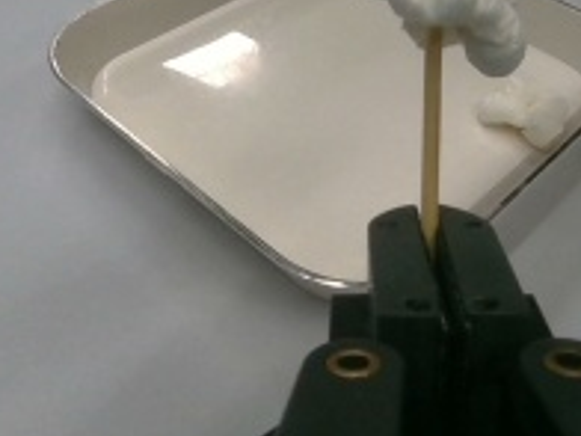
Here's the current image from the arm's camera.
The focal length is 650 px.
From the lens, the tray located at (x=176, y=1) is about 0.240 m away.
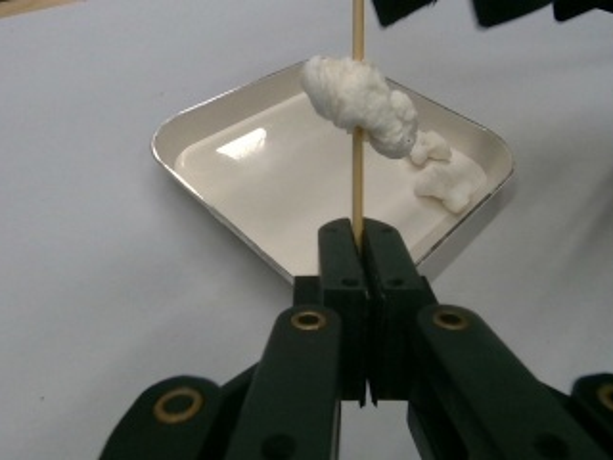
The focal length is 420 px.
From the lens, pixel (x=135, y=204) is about 0.206 m away.
